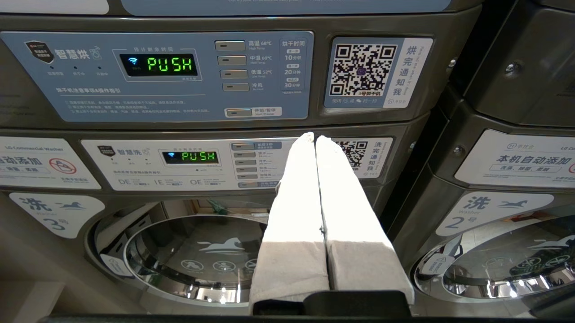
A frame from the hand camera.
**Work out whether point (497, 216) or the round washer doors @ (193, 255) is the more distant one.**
the round washer doors @ (193, 255)

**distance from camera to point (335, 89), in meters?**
0.325m

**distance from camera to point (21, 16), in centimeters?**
25.1cm

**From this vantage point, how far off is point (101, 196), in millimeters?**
454mm

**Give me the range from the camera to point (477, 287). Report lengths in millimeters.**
813mm

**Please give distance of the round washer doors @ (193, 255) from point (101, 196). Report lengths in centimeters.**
26.6cm

